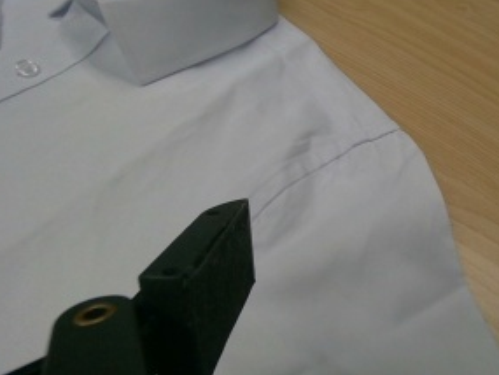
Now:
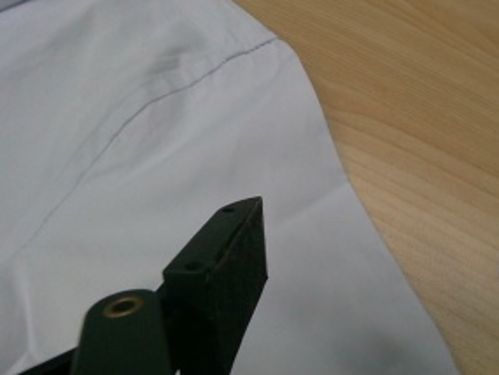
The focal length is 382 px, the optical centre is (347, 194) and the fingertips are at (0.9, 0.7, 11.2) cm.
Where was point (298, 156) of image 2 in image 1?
[419, 253]
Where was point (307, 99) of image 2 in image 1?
[432, 199]
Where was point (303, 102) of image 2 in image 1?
[428, 199]
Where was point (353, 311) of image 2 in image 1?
out of view
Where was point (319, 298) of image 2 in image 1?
out of view
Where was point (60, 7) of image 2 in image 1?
[206, 80]
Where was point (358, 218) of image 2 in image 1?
[476, 325]
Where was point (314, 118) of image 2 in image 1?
[437, 216]
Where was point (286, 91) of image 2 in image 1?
[408, 185]
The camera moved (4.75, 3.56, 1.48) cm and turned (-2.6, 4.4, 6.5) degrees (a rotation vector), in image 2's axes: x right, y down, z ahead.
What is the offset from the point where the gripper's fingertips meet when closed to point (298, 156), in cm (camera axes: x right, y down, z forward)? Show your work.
In image 1: (419, 253)
Lens distortion: small
Without the rotation = (419, 253) rotated by (2.6, -4.4, -6.5) degrees = (394, 228)
Disparity in x = 394 − 298 = 96 px
Pixels from centre = 394 − 347 = 47 px
Depth = (focal length × move right − pixels from centre × move ahead) / disparity = (382 × 4.75 − 47 × 1.48) / 96 = (1814.5 − 69.56) / 96 = 1744.94 / 96 = 18.2 cm
Right of the camera = (x − centre x) × depth / focal length = (298 − 347) × 18.2 / 382 = -2.3 cm
Down from the camera = (y − centre y) × depth / focal length = (156 − 194) × 18.2 / 382 = -1.8 cm
Offset = (right, down, depth) − fingertips = (-2.3, -1.8, 18.2) − (0.9, 0.7, 11.2) = (-3.2, -2.5, 7.0) cm
If I closed now, would that point be between the fingertips? no
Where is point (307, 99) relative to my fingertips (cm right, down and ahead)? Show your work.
In image 1: (432, 199)
Lens distortion: small
Without the rotation = (432, 199) rotated by (2.6, -4.4, -6.5) degrees = (401, 174)
Disparity in x = 401 − 307 = 94 px
Pixels from centre = 401 − 347 = 54 px
Depth = (focal length × move right − pixels from centre × move ahead) / disparity = (382 × 4.75 − 54 × 1.48) / 94 = (1814.5 − 79.92) / 94 = 1734.58 / 94 = 18.5 cm
Right of the camera = (x − centre x) × depth / focal length = (307 − 347) × 18.5 / 382 = -1.9 cm
Down from the camera = (y − centre y) × depth / focal length = (99 − 194) × 18.5 / 382 = -4.6 cm
Offset = (right, down, depth) − fingertips = (-1.9, -4.6, 18.5) − (0.9, 0.7, 11.2) = (-2.8, -5.3, 7.3) cm
If I closed now, would that point be between the fingertips? no
